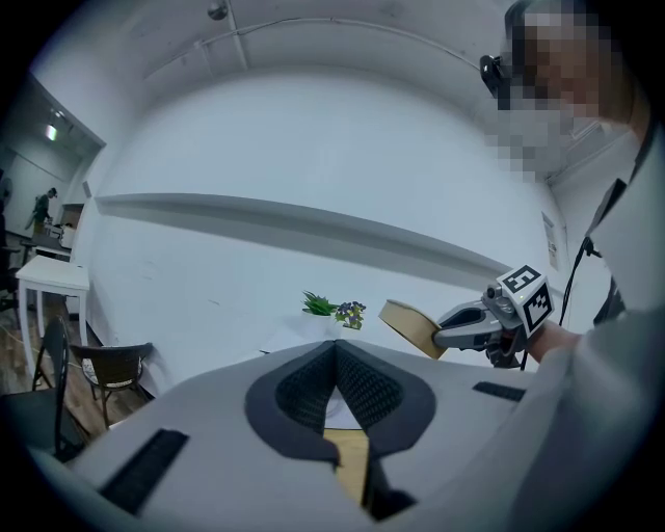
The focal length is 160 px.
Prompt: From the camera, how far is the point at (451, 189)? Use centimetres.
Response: 69.5 cm

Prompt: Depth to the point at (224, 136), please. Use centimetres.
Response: 63.7 cm

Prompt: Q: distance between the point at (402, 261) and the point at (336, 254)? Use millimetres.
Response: 352 mm

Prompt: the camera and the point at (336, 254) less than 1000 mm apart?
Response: yes

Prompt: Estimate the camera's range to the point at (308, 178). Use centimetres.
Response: 62.8 cm

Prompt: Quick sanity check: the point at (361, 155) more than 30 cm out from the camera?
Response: yes

